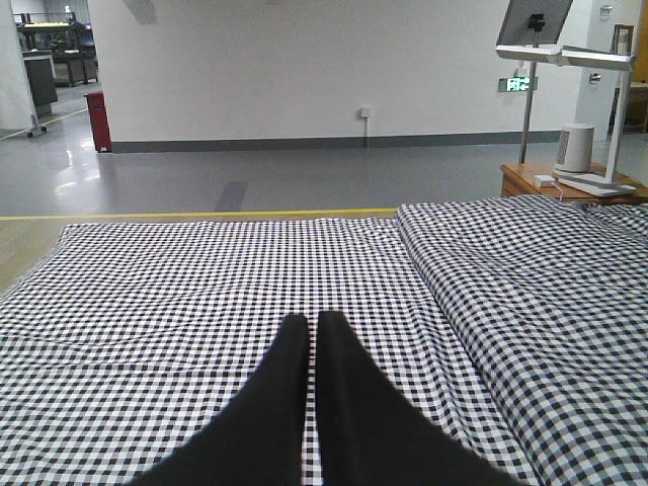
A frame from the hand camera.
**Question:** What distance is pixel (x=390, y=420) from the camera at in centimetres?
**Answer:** The camera is 7.6 centimetres from pixel (x=390, y=420).

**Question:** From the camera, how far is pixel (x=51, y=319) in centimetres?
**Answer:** About 101.2 centimetres.

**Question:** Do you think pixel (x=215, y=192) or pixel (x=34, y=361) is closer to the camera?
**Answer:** Pixel (x=34, y=361), I think.

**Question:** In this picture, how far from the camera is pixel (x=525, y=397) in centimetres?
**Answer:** Somewhere near 69.4 centimetres.

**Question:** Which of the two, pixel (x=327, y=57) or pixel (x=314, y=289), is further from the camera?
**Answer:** Probably pixel (x=327, y=57).

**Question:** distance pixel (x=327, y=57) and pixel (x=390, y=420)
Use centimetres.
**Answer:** 453.9 centimetres

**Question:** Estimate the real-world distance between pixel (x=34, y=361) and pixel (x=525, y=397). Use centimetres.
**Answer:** Approximately 79.7 centimetres.

